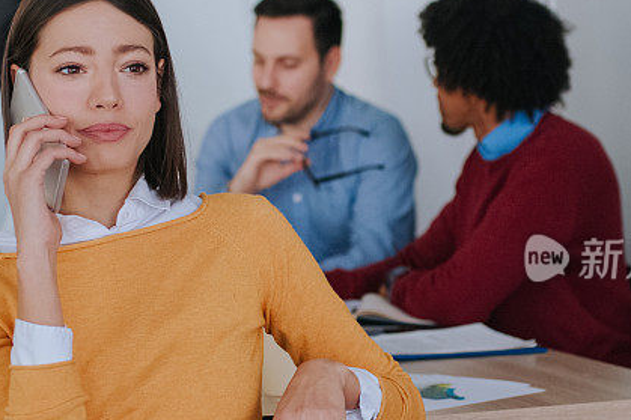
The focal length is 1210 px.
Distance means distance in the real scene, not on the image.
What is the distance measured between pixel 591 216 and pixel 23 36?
1.43 metres

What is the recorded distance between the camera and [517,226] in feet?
7.81

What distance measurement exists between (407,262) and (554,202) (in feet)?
1.87

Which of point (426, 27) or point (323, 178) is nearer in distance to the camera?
point (426, 27)

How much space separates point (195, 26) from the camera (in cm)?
399

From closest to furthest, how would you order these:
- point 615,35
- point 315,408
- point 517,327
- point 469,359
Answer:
point 315,408 < point 469,359 < point 517,327 < point 615,35

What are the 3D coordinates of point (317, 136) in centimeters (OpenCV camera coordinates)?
(0, -21, 343)

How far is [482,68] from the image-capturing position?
265 centimetres

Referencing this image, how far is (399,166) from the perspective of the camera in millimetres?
3388

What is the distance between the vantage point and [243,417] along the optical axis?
1347 mm

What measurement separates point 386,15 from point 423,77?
0.99 feet

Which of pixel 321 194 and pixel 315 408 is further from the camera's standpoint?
pixel 321 194

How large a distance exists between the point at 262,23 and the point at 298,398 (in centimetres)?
224

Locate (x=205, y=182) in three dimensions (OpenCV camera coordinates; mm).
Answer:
(-330, -81, 3621)

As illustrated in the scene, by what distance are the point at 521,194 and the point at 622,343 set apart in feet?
1.20

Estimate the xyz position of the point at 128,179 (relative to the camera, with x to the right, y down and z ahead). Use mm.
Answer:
(-224, -36, 1447)

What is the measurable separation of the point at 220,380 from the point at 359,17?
9.88 feet

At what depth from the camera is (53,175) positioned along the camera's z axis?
133 cm

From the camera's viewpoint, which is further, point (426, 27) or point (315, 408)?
point (426, 27)

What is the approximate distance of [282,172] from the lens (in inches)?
117

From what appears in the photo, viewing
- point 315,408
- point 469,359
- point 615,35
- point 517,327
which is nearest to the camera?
point 315,408

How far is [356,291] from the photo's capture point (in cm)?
275

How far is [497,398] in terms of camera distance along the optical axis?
5.59 ft
